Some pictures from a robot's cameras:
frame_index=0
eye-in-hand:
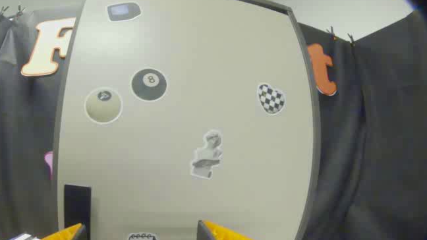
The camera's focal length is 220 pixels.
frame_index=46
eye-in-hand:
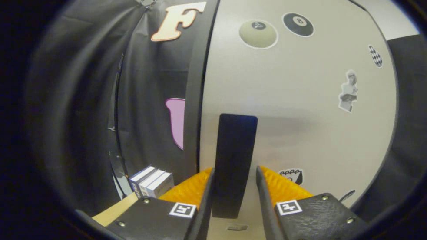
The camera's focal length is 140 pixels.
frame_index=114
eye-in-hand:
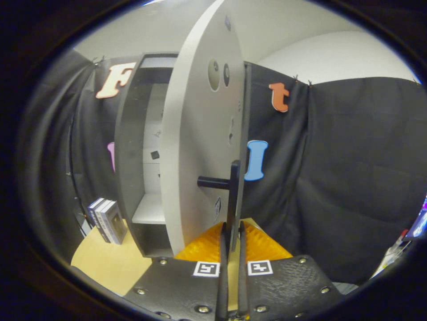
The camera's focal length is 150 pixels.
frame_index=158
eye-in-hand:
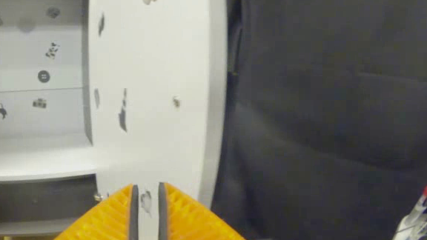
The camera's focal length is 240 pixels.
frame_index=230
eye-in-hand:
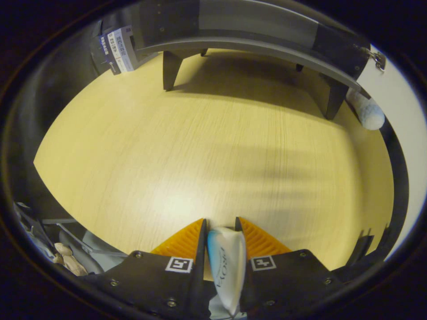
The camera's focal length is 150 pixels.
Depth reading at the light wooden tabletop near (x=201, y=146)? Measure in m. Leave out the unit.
0.184

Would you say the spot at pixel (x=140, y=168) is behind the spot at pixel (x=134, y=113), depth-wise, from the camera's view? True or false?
False

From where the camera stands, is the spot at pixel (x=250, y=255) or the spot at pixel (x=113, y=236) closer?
spot at pixel (x=250, y=255)

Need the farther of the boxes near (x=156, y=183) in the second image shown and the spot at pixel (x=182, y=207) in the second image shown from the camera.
boxes near (x=156, y=183) in the second image shown

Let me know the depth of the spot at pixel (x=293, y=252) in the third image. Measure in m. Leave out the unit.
1.052

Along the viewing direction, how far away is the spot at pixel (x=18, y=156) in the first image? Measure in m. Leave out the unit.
0.542

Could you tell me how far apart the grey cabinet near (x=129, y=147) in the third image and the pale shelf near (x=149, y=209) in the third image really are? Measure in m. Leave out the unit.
0.265

